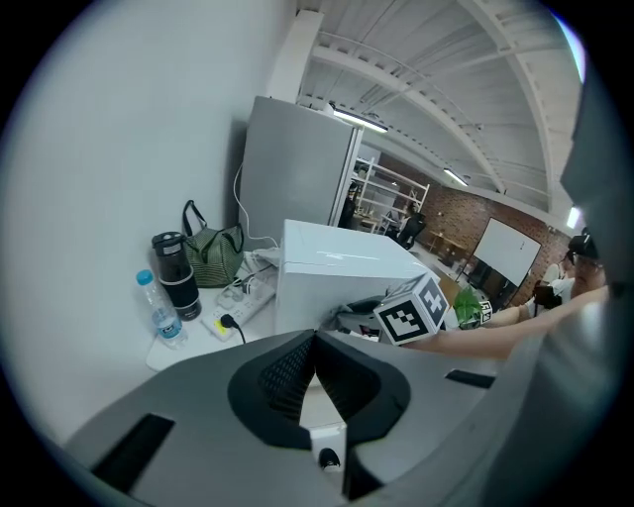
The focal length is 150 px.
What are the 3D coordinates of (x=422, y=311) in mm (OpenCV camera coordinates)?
(123, 72, 147)

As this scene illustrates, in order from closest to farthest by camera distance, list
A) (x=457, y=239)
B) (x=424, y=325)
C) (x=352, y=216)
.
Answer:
(x=424, y=325), (x=352, y=216), (x=457, y=239)

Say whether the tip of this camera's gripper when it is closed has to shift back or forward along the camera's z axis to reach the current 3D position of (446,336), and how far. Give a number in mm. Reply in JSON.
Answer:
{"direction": "forward", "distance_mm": 47}

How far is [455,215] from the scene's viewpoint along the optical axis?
3473mm

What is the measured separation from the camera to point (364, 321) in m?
0.234

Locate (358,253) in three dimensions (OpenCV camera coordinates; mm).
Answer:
(105, 8, 380)

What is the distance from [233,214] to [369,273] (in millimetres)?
869

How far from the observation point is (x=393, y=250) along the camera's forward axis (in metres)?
0.463

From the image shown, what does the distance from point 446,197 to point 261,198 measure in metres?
5.393

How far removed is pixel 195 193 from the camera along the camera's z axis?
42.2 centimetres

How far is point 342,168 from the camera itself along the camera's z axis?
0.742 metres

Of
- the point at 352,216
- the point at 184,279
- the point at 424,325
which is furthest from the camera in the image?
the point at 352,216

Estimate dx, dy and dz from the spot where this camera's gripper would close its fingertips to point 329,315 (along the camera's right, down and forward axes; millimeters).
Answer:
(18, 92, 206)

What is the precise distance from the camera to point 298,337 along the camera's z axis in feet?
0.284

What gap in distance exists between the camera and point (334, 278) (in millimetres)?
276

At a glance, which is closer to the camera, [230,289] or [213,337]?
[213,337]

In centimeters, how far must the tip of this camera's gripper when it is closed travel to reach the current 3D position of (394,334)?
12.9

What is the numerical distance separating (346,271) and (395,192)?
430.0 cm

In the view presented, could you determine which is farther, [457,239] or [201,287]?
[457,239]

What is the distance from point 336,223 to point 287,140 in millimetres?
512

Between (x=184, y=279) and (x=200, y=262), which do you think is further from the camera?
(x=200, y=262)

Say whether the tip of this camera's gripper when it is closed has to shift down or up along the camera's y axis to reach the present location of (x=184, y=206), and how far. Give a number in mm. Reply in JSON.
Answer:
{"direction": "up", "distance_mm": 193}

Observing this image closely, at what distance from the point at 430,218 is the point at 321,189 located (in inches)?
196.90

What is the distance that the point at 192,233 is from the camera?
1.452 ft

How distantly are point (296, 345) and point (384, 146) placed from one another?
4.351m

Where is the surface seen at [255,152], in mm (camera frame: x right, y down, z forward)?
(-285, -444, 584)

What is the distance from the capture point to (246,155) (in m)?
0.577
